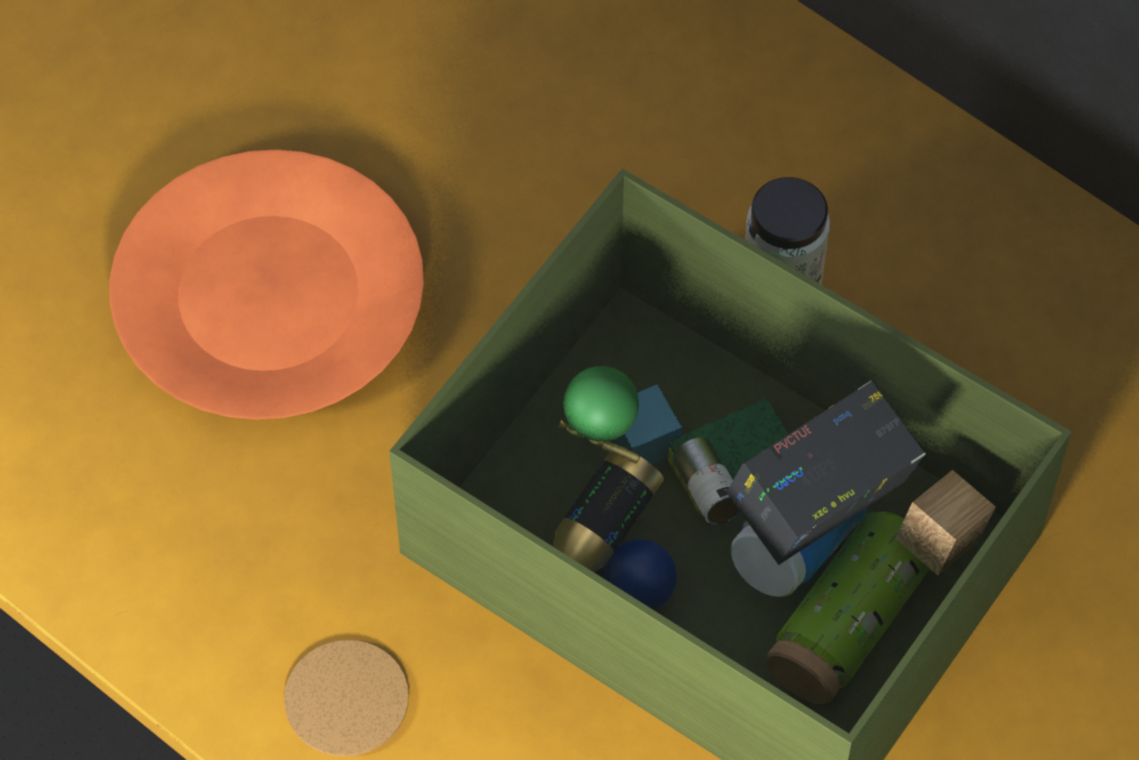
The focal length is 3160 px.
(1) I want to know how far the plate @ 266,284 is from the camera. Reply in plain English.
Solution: As far as I can tell, the plate @ 266,284 is 2.57 m from the camera.
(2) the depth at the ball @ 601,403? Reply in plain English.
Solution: Seen from the camera, the ball @ 601,403 lies at a depth of 2.35 m.
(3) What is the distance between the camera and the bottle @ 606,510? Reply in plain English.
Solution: The bottle @ 606,510 is at a depth of 2.38 m.
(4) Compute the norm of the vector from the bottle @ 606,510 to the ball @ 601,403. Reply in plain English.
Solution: The vector from the bottle @ 606,510 to the ball @ 601,403 has a length of 0.09 m.
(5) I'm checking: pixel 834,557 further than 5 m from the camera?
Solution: no
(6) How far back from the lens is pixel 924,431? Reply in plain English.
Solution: From the viewpoint of this photo, pixel 924,431 is 2.44 m away.
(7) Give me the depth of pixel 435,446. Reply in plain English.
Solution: The camera sees pixel 435,446 at a depth of 2.38 m.
